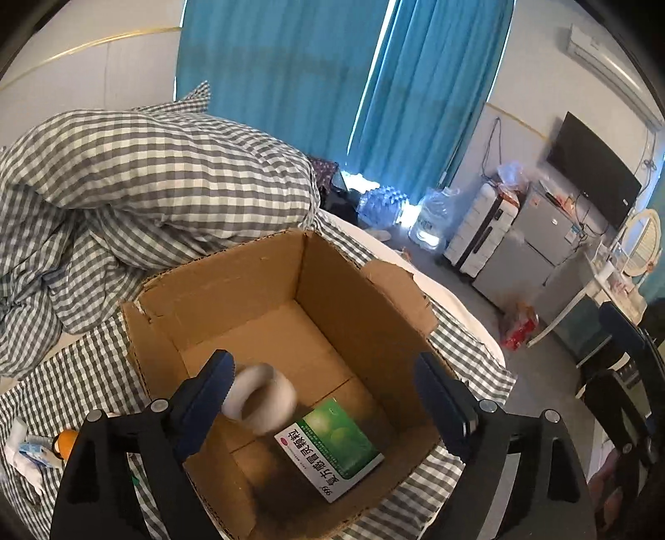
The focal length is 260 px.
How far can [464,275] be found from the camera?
1.610m

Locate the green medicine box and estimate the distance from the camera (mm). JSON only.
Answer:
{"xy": [333, 447], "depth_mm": 221}

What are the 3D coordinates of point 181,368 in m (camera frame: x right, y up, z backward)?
(-0.188, -0.112, -0.292)

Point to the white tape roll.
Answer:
(266,399)

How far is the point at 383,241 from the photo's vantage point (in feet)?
5.533

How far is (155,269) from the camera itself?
0.302 m

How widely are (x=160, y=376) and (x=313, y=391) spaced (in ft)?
0.673

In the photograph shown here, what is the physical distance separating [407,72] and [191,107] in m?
1.792

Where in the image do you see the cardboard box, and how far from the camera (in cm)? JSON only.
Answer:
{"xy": [233, 287], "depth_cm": 31.7}

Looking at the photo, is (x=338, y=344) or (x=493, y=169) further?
(x=493, y=169)

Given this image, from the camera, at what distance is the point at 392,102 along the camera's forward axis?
5.468 feet

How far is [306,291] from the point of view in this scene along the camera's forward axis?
0.394 m

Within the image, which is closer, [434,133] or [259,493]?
[259,493]

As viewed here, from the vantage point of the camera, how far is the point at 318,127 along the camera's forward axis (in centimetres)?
172.2

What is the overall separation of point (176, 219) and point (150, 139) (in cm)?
9.8

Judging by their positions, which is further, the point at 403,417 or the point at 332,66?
the point at 332,66

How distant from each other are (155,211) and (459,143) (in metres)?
1.981

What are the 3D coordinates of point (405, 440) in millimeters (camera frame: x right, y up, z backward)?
(101, -189, -259)

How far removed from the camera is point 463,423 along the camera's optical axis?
0.065m

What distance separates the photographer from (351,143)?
6.839 feet
